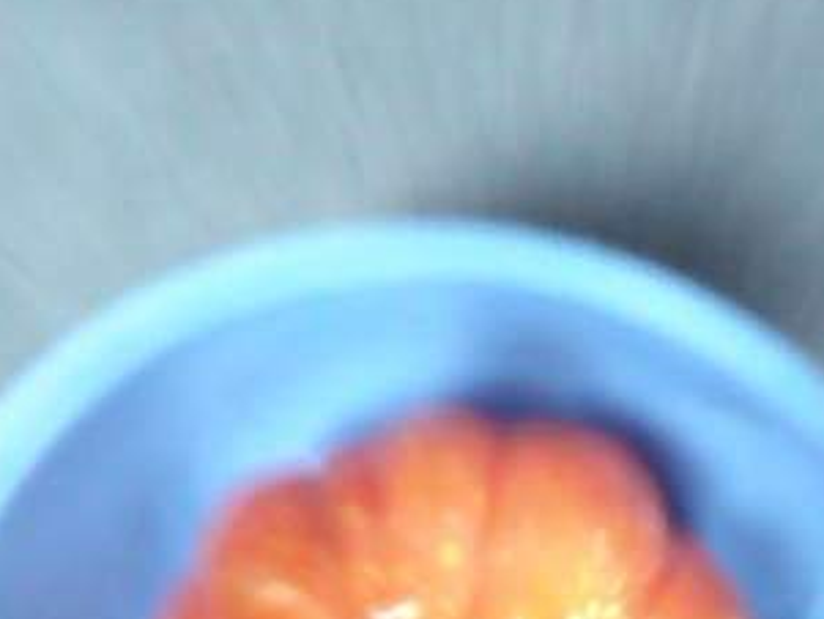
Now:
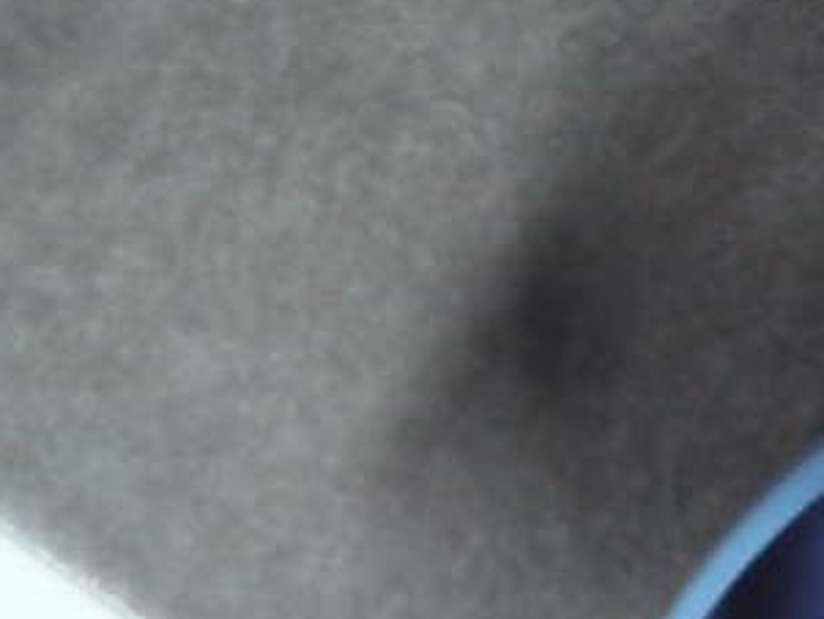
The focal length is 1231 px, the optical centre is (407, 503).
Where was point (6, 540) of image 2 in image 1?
out of view
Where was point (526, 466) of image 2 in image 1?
out of view
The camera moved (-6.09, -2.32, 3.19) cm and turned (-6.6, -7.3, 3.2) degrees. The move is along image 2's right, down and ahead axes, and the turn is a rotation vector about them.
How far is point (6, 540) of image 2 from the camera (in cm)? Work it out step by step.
Match in image 1: out of view, so can't triangulate
Depth by eye ≈ 19.4 cm
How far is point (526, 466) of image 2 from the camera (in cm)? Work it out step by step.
Match in image 1: out of view, so can't triangulate
Depth by eye ≈ 17.5 cm
